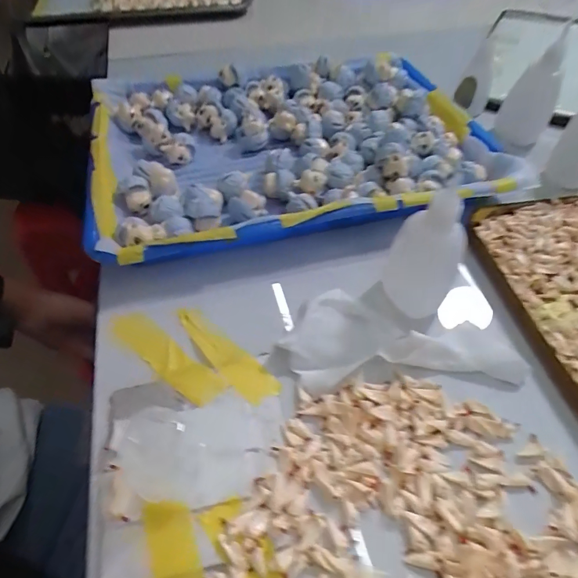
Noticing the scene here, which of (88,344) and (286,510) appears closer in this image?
(286,510)

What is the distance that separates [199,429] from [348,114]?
31.4 centimetres

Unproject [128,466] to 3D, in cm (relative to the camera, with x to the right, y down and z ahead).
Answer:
(-7.7, 8.5, 18.8)

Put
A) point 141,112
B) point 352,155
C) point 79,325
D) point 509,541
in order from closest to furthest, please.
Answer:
point 509,541 < point 352,155 < point 141,112 < point 79,325

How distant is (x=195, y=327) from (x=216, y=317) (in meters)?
0.014

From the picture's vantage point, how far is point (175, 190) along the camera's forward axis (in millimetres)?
300

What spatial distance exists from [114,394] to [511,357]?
0.226 meters

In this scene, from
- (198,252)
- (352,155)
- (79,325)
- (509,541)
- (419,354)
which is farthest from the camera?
(79,325)

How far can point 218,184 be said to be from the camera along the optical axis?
308 mm

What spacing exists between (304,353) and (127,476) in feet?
0.354

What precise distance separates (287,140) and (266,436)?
272mm

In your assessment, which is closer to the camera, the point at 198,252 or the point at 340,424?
the point at 340,424

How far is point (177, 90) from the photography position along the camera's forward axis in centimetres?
39.5

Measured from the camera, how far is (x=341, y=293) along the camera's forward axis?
251 millimetres

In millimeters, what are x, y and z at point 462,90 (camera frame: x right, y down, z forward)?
(177, -202, 401)

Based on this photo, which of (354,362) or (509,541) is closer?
(509,541)

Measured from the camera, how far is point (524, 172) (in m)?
0.299

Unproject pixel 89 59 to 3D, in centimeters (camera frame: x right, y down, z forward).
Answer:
(-42.1, -48.4, 83.0)

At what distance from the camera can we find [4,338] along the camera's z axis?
400mm

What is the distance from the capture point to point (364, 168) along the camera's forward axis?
32.5cm

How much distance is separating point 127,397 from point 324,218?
167 millimetres

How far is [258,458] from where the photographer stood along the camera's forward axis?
0.197 meters

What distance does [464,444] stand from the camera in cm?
20.4
